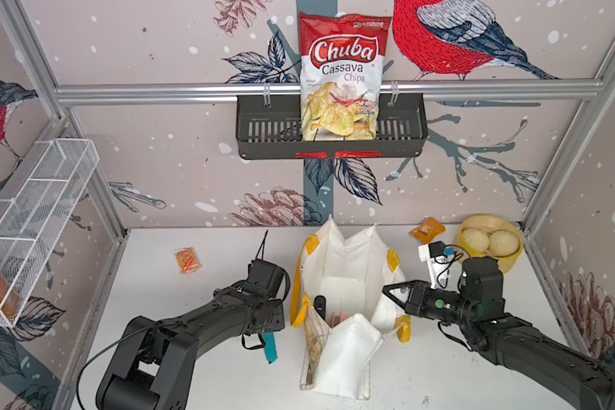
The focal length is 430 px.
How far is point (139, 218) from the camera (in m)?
1.248
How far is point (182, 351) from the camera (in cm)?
51.4
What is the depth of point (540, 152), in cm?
112.1
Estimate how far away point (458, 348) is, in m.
0.760
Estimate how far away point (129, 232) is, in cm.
125.1
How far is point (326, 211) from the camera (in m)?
1.245
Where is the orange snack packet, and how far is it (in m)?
(187, 261), 1.137 m
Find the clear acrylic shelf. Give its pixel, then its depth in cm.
(53, 174), 91.0 cm
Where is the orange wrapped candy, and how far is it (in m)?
(430, 228), 1.214 m
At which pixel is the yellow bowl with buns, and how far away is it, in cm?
(492, 237), 112.5 cm
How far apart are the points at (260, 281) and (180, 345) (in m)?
0.288
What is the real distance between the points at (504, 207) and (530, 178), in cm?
10.1
